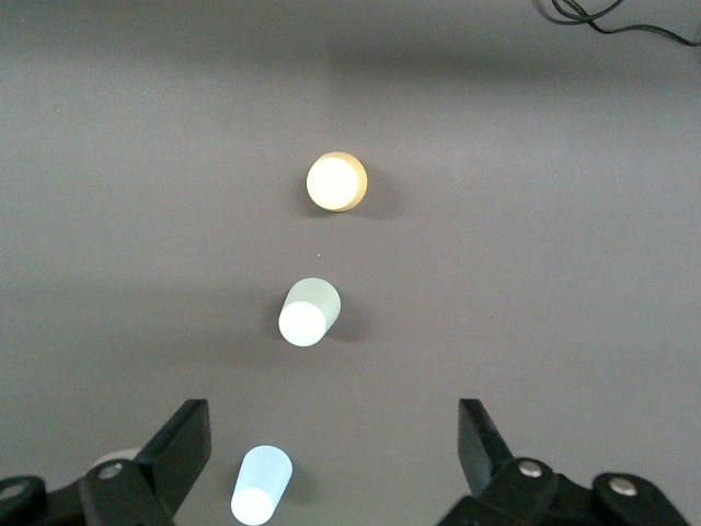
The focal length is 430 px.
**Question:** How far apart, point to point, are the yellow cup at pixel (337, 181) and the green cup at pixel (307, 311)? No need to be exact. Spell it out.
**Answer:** fifteen centimetres

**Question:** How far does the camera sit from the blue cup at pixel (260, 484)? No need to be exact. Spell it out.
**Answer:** fifty-six centimetres

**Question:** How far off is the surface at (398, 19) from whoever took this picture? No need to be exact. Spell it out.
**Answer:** fifty-one centimetres

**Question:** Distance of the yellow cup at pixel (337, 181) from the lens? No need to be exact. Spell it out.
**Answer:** forty-seven centimetres

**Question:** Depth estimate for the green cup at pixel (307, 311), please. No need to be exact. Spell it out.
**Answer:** forty-nine centimetres

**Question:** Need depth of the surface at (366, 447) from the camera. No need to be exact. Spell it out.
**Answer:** sixty-three centimetres

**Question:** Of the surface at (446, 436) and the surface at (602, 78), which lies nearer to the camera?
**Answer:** the surface at (602, 78)

